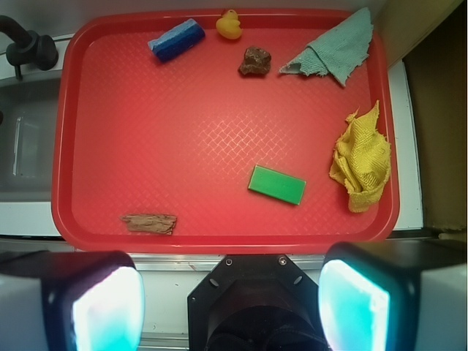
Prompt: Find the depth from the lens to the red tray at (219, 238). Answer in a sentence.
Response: Relative to the camera, the red tray at (219, 238) sits at a depth of 28.8 centimetres.

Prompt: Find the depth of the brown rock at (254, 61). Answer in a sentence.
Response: Relative to the camera, the brown rock at (254, 61) sits at a depth of 29.4 centimetres.

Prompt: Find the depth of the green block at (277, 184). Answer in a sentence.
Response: Relative to the camera, the green block at (277, 184) sits at a depth of 28.4 centimetres.

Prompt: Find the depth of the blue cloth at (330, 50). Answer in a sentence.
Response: Relative to the camera, the blue cloth at (330, 50) sits at a depth of 28.6 centimetres.

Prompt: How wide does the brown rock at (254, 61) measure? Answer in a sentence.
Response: The width across the brown rock at (254, 61) works out to 3.5 centimetres.

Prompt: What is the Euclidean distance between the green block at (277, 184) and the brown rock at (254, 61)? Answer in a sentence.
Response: From the green block at (277, 184) to the brown rock at (254, 61) it is 15.4 centimetres.

